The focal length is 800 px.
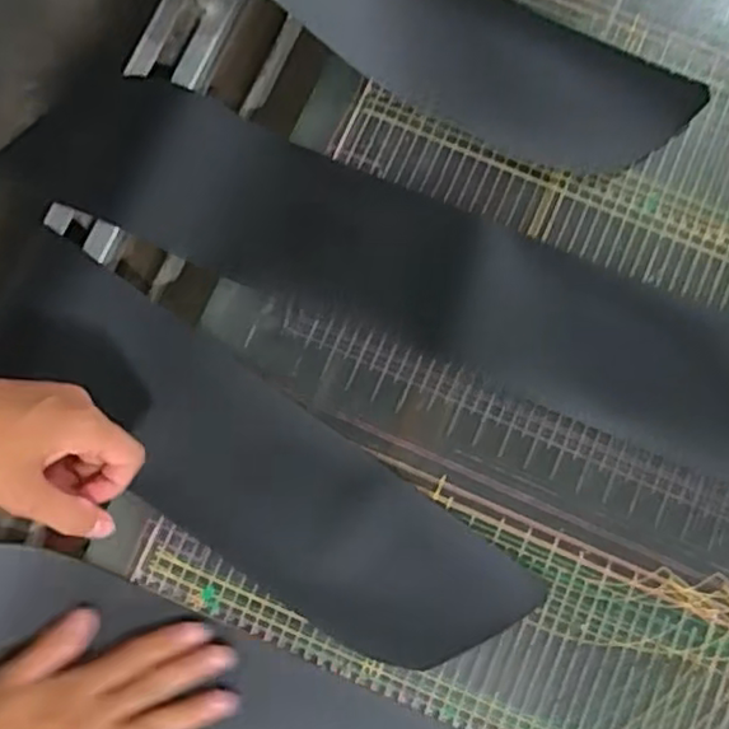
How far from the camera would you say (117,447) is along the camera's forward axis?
1.585 feet

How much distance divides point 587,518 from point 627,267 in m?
0.189

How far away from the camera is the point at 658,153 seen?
614mm

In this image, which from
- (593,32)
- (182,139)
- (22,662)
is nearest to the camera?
(22,662)

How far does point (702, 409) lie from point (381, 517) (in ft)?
0.803

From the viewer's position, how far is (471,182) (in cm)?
61.0

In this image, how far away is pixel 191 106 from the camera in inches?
22.97

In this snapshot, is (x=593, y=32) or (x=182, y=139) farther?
(x=593, y=32)

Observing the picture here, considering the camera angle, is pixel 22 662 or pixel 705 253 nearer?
pixel 22 662

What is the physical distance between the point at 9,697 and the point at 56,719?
0.033 m

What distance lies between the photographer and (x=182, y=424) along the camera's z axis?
56.1cm

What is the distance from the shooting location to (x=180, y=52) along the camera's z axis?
1.991ft

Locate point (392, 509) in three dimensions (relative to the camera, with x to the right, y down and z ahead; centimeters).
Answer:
(2.0, 10.1, 55.6)

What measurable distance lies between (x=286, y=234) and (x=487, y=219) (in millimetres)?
150

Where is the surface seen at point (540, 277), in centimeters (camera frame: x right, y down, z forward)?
(12.9, -6.4, 58.9)

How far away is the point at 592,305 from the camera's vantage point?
0.585m

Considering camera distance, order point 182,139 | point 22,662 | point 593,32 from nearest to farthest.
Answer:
point 22,662 < point 182,139 < point 593,32

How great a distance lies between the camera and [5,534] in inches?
21.57

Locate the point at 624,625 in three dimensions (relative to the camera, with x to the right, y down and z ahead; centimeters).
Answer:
(17.8, 17.9, 54.3)

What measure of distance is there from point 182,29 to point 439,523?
0.407 metres

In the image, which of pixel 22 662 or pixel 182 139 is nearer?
pixel 22 662

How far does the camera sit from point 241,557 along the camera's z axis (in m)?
0.548

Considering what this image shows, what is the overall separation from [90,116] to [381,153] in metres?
0.211
